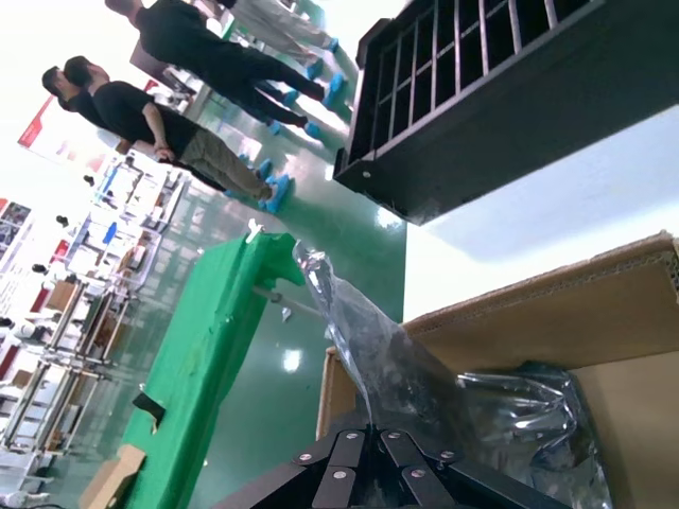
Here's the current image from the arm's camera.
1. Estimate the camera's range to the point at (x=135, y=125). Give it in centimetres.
Around 270.6 cm
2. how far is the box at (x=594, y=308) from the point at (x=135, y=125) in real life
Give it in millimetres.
Around 2982 mm
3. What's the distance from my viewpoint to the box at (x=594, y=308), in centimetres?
Around 28.1 cm
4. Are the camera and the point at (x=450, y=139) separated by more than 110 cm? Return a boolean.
False
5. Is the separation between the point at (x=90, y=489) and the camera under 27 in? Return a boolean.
False
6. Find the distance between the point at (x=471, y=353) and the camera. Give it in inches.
Around 14.6 in
